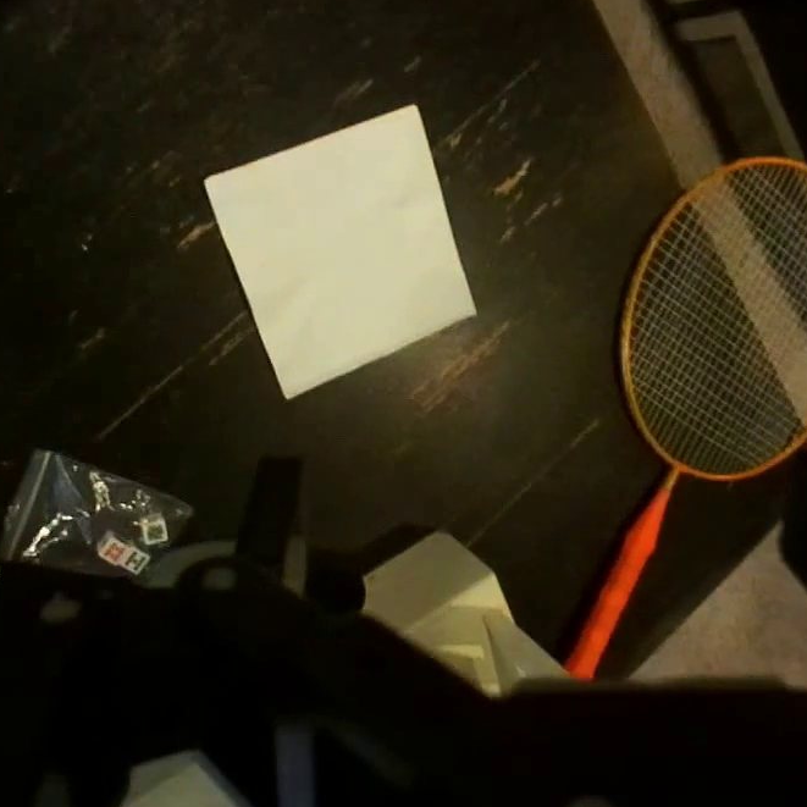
Should the camera swing right or left to bring the orange racket toward the centre of the view?
right
Would turning the camera left swing it toward or away from the orange racket?
away from
